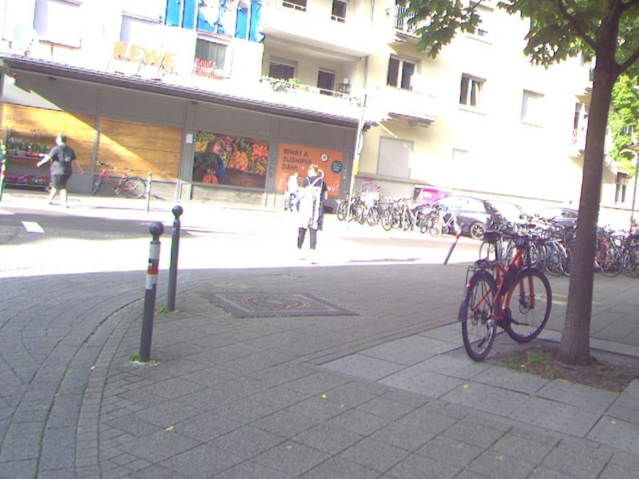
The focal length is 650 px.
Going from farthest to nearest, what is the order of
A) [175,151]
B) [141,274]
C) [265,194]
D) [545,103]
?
[545,103]
[265,194]
[175,151]
[141,274]

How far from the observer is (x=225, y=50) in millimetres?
24136

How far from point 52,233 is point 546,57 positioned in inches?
369

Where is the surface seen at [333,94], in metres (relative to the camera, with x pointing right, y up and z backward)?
(0.64, 5.92, -27.65)

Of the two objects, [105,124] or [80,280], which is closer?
[80,280]

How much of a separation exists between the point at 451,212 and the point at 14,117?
14.0 meters

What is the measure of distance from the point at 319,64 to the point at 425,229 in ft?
28.8

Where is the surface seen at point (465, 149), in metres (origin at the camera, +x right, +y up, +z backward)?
(6.78, 4.02, -29.42)

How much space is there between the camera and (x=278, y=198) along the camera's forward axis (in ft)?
83.5

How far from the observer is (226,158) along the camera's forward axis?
2435 cm

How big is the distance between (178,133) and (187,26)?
3.55 metres

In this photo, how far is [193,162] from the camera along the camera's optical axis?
23.9 metres

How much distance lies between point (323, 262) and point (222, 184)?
1341 centimetres

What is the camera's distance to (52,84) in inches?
855

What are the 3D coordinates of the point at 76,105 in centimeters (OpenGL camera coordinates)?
(-746, 410, -2209)

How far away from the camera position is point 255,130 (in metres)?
24.8

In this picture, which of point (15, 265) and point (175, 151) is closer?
point (15, 265)

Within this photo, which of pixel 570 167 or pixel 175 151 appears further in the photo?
pixel 570 167

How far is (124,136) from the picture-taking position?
2282 centimetres

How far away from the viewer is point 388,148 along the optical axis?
2752 cm

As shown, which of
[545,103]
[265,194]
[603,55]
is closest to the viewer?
[603,55]

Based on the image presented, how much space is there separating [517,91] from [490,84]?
1814 millimetres

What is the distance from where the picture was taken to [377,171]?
27.4 m
